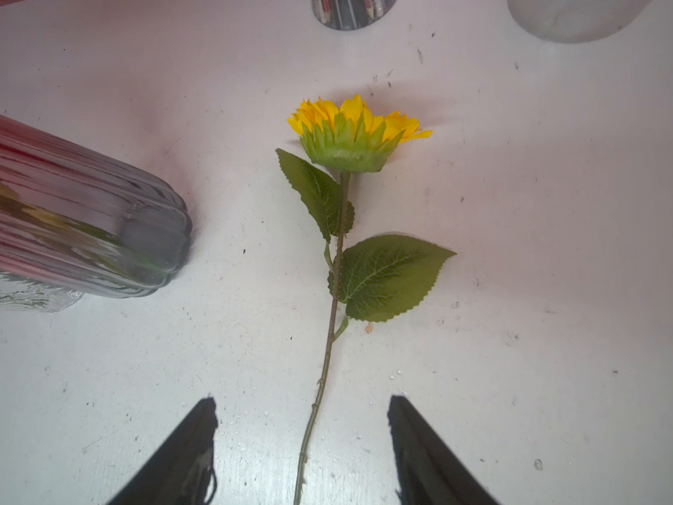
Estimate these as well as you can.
How far is the small sunflower at 350,139 from my fingertips in metres?
Answer:
0.153 metres.
The green stem at 345,174: left or right of the hand?
Answer:
Right.
Is 0.3 metres more than the distance from the fingertips to the leaf at 390,265?
Answer:
Yes.
